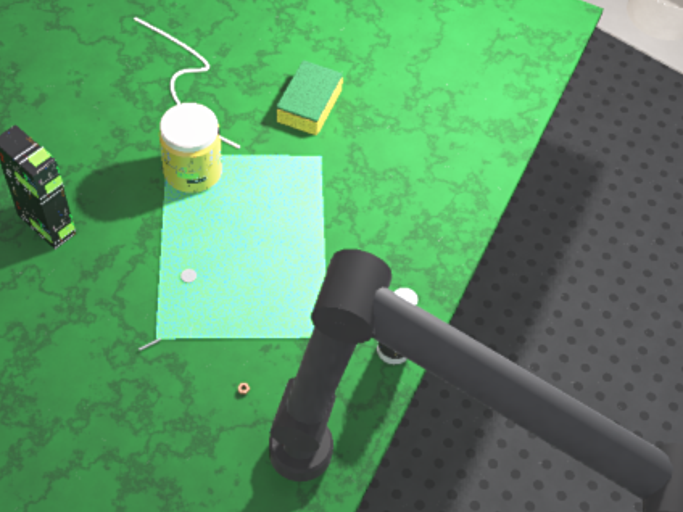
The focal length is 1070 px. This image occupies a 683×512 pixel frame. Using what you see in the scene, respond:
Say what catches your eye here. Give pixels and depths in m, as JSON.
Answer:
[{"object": "jar", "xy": [190, 147], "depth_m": 1.460}, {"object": "sponge", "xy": [310, 97], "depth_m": 1.615}, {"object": "box", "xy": [34, 185], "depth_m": 1.363}]

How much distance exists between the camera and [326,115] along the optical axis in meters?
1.633

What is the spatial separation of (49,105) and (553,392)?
3.218 ft

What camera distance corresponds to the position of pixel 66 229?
147.5 cm

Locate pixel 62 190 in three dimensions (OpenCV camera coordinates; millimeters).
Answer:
(-368, -86, 1410)

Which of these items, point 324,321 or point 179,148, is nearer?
point 324,321

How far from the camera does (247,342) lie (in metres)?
1.426

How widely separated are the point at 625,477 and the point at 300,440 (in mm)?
412

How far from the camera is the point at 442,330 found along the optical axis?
97.0cm

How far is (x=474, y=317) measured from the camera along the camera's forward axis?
2353 millimetres

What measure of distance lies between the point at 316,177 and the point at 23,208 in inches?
16.44

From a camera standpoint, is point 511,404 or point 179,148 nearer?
point 511,404

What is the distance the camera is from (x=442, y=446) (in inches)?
85.99

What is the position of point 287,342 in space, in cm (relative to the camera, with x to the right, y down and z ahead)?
(-7.2, 11.5, 143.0)

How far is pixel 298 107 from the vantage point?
5.260 ft

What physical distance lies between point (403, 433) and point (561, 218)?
0.676 metres

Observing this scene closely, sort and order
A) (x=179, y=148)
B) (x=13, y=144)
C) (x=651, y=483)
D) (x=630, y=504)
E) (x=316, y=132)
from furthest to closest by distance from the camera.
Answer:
(x=630, y=504) → (x=316, y=132) → (x=179, y=148) → (x=13, y=144) → (x=651, y=483)

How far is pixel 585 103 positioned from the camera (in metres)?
2.710
